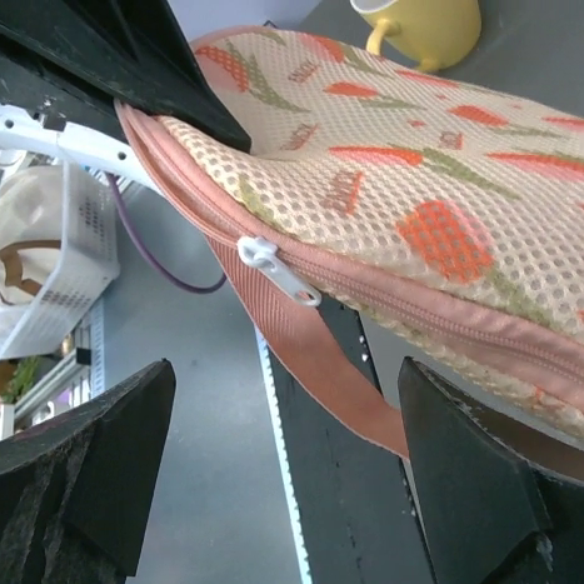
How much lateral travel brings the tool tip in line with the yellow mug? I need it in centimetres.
right: 11
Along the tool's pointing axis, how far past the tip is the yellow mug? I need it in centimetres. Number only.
34
